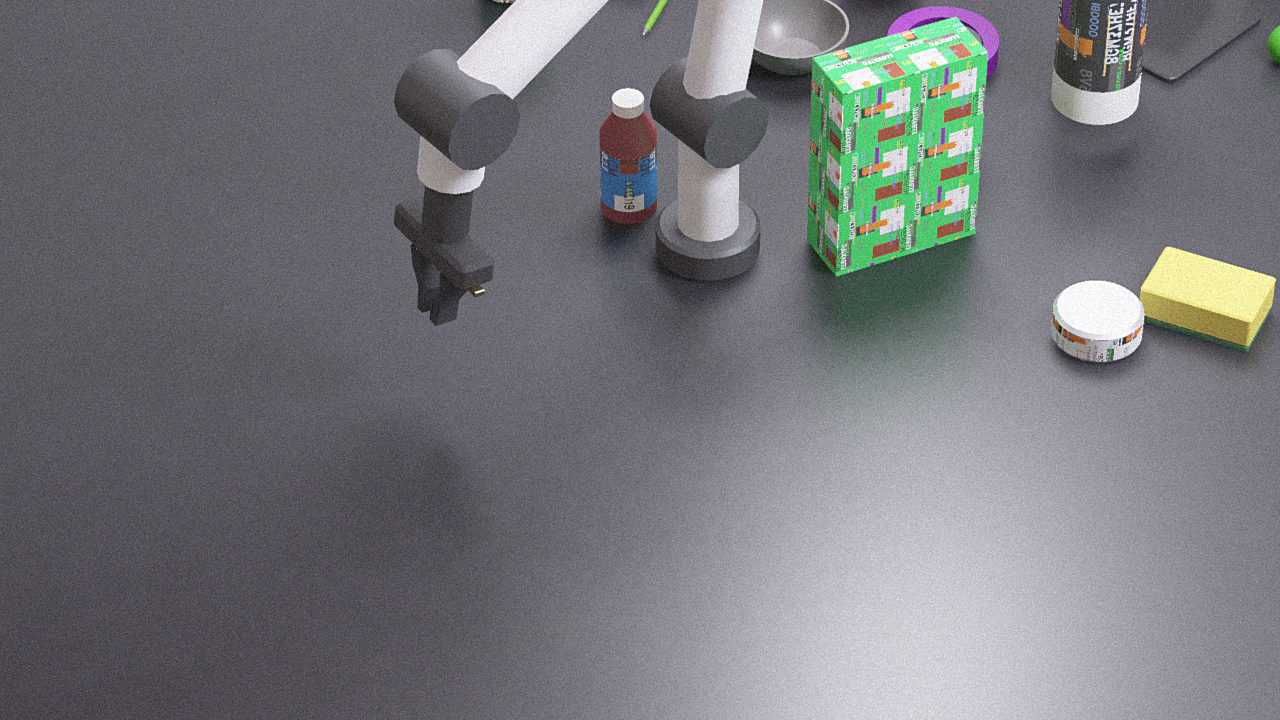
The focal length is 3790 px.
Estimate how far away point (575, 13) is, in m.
3.32
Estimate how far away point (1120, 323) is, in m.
3.52
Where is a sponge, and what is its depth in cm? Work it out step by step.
Location: (1207, 298)
Edges: (1146, 280), (1266, 316)
Size in pixels = √((1266 - 1146)² + (316 - 280)²) = 125 px
Actual size ≈ 11.6 cm
Depth = focal length × actual size / size in pixels = 3790 × 11.6 / 125 = 351.7 cm
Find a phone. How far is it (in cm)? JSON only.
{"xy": [1193, 36], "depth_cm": 390.7}
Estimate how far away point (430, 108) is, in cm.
329.5
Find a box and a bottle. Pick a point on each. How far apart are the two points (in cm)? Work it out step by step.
Box: at (895, 145), depth ≈ 355.7 cm
Bottle: at (628, 160), depth ≈ 364.2 cm
Gap across the image ≈ 25.1 cm
Depth gap = 364.2 - 355.7 = 8.5 cm
Straight-line distance = √(gap across the image² + depth gap²) = √(25.1² + 8.5²) = 26.5 cm
